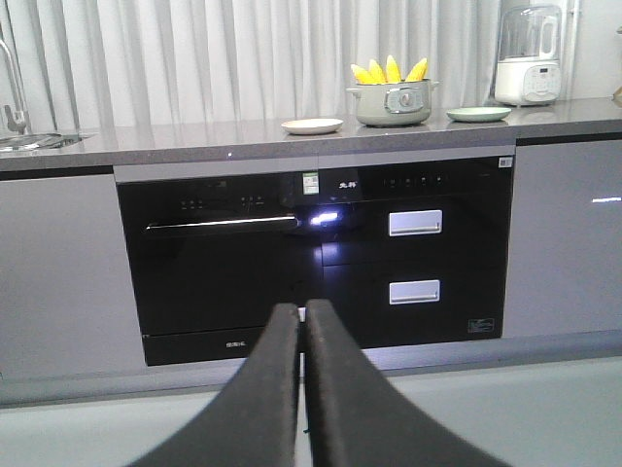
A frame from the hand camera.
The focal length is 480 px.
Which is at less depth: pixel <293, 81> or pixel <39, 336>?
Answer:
pixel <39, 336>
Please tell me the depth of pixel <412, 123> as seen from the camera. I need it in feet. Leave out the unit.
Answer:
4.9
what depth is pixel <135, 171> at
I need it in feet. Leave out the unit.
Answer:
4.5
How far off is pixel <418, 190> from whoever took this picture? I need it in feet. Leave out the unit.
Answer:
4.8
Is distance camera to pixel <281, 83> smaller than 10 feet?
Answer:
Yes
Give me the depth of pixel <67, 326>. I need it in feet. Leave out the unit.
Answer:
4.9
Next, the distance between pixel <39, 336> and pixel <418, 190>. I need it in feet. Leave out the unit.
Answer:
4.1
